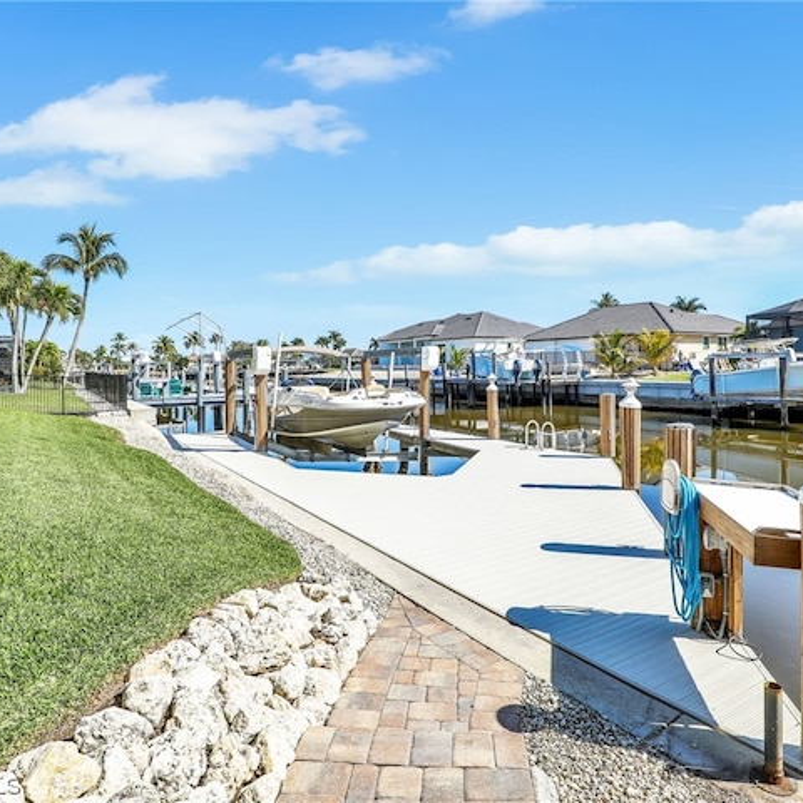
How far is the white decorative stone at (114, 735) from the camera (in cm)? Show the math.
Endpoints: (74, 732), (149, 756)
Real span: about 33.0 cm
Span in the image = sqrt((149 - 74)^2 + (756 - 732)^2) = 79 px
Focal length: about 650 px
Distance from the camera = focal length * real span / span in the image = 650 * 33.0 / 79 = 271.5 cm
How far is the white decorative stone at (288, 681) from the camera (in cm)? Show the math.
Endpoints: (275, 692), (307, 667)
Real span: about 21.4 cm
Span in the image = sqrt((307 - 275)^2 + (692 - 667)^2) = 41 px
Distance from the camera = focal length * real span / span in the image = 650 * 21.4 / 41 = 339.3 cm
